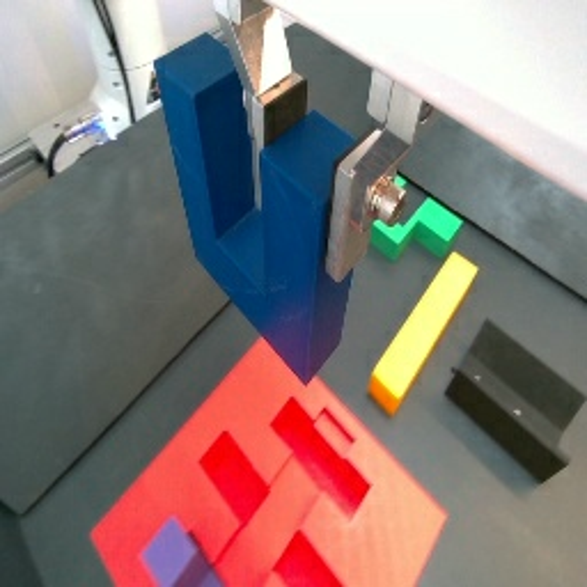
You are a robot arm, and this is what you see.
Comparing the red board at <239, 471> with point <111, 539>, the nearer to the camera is point <111, 539>.
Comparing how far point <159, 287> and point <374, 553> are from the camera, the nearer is point <374, 553>.
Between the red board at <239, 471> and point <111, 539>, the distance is 0.128 meters.
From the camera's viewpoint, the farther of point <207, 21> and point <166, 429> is point <207, 21>.
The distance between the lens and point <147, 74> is 0.541 meters.
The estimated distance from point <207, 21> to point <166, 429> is 0.837 meters.
